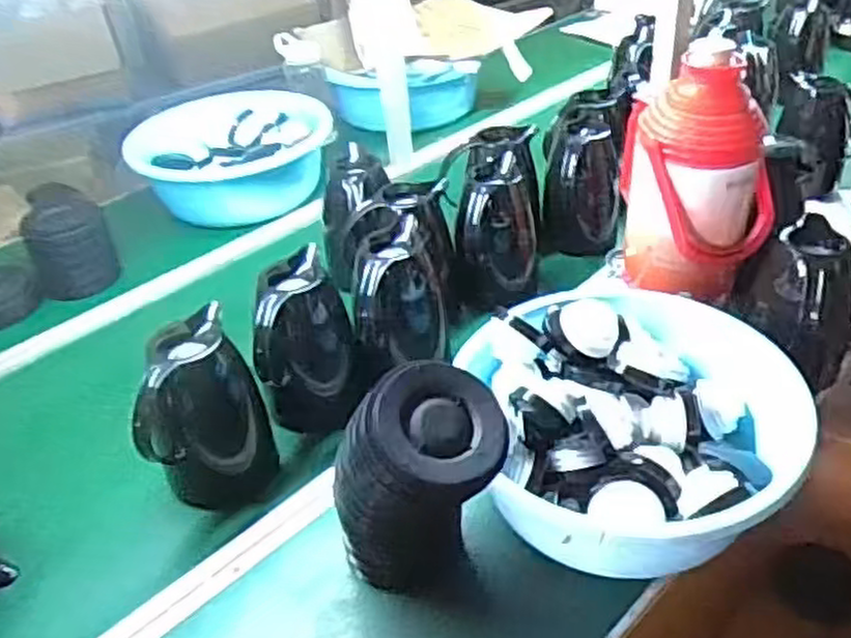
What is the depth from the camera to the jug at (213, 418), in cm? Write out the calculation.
Edges: (158, 330), (239, 507)
Real size parallel to the image plane ≈ 21.8 cm
Size in pixels = √((239 − 158)² + (507 − 330)²) = 195 px
Focal length ≈ 780 px
Depth = focal length × real size ÷ size in pixels = 780 × 21.8 ÷ 195 = 87.2 cm
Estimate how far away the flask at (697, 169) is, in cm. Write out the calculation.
Edges: (700, 37), (712, 303)
Real size parallel to the image plane ≈ 34.0 cm
Size in pixels = √((712 − 700)² + (303 − 37)²) = 266 px
Depth = focal length × real size ÷ size in pixels = 780 × 34.0 ÷ 266 = 99.7 cm
